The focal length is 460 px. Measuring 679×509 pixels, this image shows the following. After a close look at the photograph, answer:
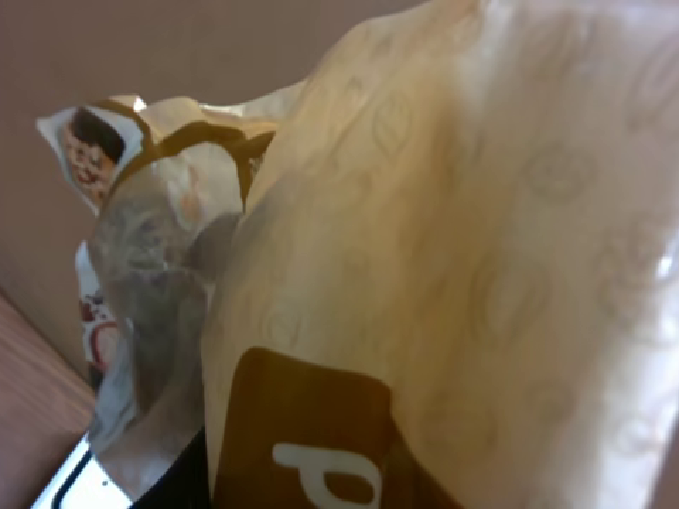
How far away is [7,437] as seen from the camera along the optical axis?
374mm

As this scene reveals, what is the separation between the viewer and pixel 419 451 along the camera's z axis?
0.064m

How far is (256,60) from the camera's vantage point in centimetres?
30.2

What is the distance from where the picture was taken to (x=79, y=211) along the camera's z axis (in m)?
0.397

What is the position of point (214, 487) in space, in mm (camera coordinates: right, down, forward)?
(-17, 31, 60)

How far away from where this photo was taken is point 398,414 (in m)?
0.066

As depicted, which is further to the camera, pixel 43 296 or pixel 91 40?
pixel 43 296

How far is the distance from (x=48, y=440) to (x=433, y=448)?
453 millimetres

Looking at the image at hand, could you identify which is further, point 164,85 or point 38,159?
point 38,159

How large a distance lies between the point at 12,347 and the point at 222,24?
356 mm

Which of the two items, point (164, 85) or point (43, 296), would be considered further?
point (43, 296)

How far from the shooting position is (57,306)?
1.478ft

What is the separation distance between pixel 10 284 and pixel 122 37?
289 mm

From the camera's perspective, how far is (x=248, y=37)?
29.9cm

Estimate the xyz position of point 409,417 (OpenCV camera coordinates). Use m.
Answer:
(0.010, 0.023, 0.065)

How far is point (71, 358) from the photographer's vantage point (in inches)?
17.77

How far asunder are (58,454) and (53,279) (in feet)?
0.537

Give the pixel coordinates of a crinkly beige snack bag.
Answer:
(477, 241)
